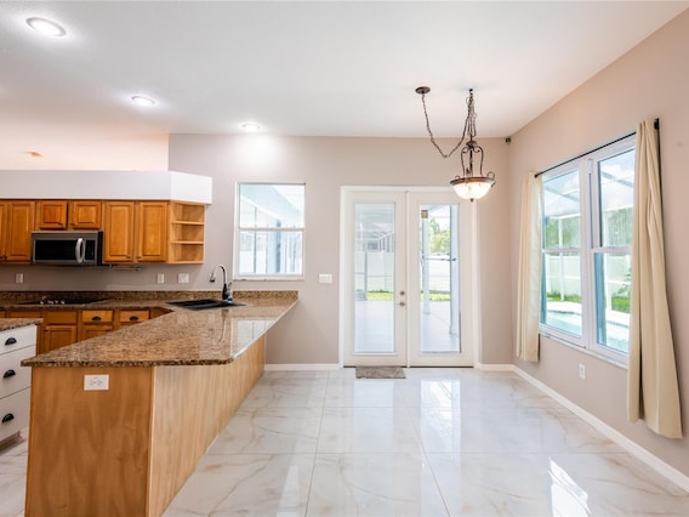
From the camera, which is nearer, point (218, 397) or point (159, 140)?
point (218, 397)

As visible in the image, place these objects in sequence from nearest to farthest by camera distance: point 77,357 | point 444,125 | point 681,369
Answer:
point 77,357 → point 681,369 → point 444,125

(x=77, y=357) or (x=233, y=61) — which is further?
(x=233, y=61)

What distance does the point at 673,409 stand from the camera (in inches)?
78.1

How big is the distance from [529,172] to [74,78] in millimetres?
4435

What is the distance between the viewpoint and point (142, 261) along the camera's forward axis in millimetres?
3986

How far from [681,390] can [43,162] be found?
7832 millimetres

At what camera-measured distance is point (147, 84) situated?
3.08 meters

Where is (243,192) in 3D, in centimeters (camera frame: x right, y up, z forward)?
(-130, 85, 438)

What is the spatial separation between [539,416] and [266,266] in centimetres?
334

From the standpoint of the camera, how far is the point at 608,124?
8.55 feet

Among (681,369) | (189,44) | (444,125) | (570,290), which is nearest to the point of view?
(681,369)

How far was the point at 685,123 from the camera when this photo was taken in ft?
6.56

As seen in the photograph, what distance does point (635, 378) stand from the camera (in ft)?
7.18

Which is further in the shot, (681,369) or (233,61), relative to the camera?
(233,61)

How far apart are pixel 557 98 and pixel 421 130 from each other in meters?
1.40

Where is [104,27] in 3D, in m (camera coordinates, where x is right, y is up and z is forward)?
(-1.62, 1.57, 2.33)

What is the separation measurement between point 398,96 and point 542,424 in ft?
10.5

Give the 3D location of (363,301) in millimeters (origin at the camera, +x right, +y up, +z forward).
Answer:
(253, -560, 4369)

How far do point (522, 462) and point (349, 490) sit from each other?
1.20 m

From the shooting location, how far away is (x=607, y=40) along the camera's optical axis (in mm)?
2321

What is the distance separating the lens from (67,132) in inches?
165

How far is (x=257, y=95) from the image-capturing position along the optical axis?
3.24 m
